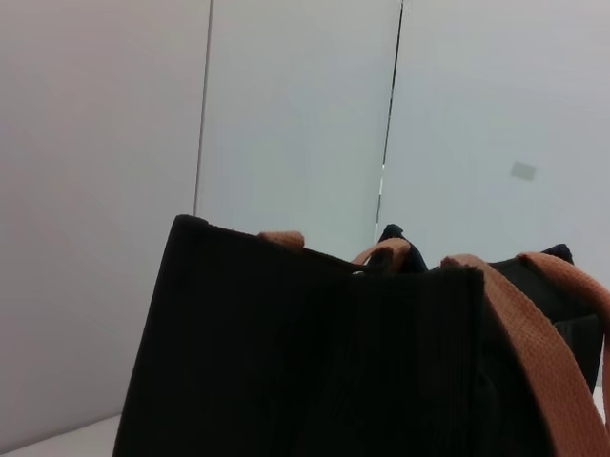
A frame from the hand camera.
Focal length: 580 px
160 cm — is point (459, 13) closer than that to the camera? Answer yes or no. yes
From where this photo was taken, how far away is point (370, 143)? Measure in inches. 33 in
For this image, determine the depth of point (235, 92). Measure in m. 0.58 m
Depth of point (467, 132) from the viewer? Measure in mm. 826 mm
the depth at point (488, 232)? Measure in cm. 81 cm
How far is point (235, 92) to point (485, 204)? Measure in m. 0.41 m
